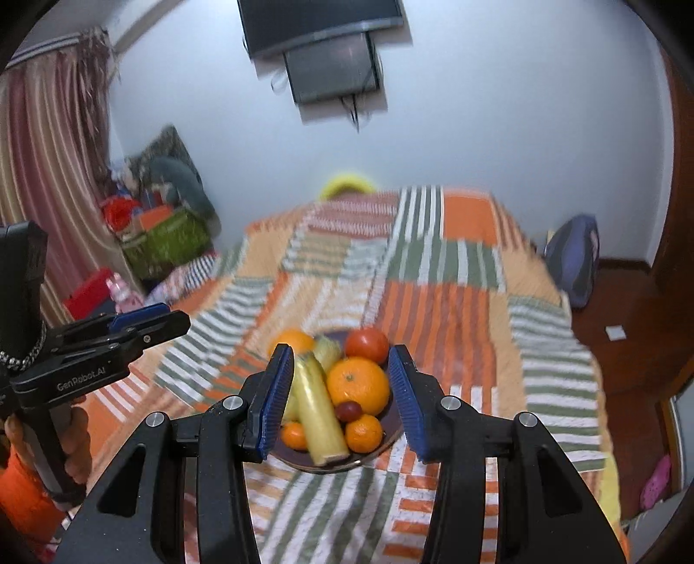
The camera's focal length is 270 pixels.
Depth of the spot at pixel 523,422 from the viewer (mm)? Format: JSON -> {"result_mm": 62}
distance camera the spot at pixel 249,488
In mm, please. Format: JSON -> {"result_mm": 208}
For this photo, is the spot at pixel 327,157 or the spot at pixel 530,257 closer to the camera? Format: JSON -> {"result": "spot at pixel 530,257"}
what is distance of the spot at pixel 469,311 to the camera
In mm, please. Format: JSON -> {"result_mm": 352}
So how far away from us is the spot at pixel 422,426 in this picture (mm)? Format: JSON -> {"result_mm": 71}
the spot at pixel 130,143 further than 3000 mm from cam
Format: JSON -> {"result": false}
